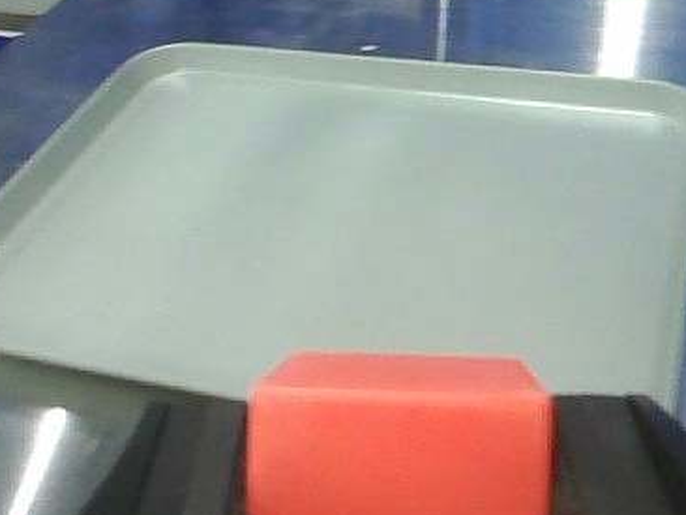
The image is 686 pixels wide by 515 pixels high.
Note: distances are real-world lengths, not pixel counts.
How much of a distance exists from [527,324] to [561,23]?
0.23 metres

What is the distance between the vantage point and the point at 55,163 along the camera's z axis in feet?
1.62

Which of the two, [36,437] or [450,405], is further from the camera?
[36,437]

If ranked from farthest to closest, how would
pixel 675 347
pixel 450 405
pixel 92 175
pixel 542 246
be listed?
1. pixel 92 175
2. pixel 542 246
3. pixel 675 347
4. pixel 450 405

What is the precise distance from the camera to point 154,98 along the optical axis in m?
0.54

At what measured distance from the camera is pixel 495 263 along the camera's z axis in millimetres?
411

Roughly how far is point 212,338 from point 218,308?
1.7 cm

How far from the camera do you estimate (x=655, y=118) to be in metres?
0.46

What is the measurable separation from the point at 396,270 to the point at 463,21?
0.682ft

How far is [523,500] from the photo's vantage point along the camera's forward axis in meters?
0.10

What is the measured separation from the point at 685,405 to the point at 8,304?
0.964 feet

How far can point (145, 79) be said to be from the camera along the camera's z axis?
0.55 metres

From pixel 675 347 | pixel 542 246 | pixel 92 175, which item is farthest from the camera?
pixel 92 175

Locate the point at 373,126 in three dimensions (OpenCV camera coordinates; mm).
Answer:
(16, -70, 491)

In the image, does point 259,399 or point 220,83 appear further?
point 220,83

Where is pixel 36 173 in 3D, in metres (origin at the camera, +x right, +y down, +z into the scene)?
(-0.155, -0.043, 0.484)

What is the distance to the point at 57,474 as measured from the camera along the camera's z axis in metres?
0.37

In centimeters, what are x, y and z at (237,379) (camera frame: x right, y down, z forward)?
(-4.3, 4.9, 38.4)

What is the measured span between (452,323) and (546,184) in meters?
0.10

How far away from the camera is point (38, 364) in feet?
1.34

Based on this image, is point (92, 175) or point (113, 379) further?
point (92, 175)

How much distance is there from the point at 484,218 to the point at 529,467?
1.110 ft

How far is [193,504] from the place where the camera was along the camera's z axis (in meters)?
0.09
